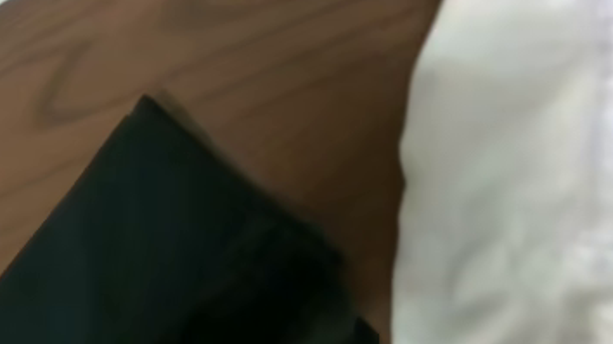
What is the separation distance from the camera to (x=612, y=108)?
0.18 m

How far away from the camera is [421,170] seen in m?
0.21

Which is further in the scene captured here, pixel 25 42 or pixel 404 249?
pixel 25 42

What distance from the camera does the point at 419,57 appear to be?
0.739ft

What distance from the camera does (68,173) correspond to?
0.27 metres

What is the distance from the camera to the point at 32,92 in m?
0.29

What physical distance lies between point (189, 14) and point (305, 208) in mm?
122

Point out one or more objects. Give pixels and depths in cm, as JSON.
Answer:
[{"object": "white T-shirt", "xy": [542, 203], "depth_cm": 18.3}]

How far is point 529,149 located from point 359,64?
0.288 ft

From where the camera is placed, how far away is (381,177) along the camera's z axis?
232 mm

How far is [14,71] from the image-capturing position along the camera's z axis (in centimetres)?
29.9

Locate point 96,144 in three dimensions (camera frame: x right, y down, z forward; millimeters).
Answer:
(-105, -14, 269)

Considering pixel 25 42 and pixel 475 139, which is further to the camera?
pixel 25 42

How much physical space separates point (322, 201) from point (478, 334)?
76mm

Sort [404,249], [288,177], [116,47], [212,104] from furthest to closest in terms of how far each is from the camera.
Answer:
[116,47]
[212,104]
[288,177]
[404,249]

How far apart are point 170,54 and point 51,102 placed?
72mm

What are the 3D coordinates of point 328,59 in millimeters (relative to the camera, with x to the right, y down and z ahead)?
(8, -49, 256)

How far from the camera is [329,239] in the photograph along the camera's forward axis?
227 mm
